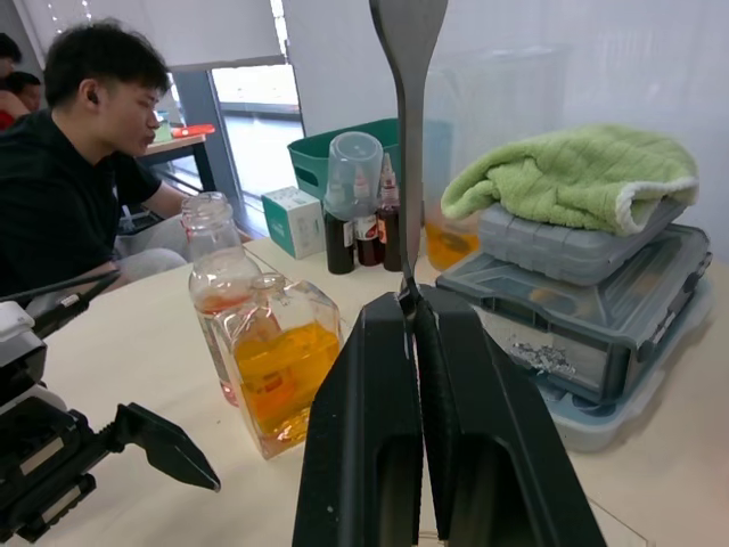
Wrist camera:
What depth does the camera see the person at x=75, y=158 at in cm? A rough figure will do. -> Around 90 cm
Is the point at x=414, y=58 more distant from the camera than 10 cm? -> No
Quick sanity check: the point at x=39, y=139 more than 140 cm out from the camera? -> No
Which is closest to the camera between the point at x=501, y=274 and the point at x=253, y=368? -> The point at x=253, y=368
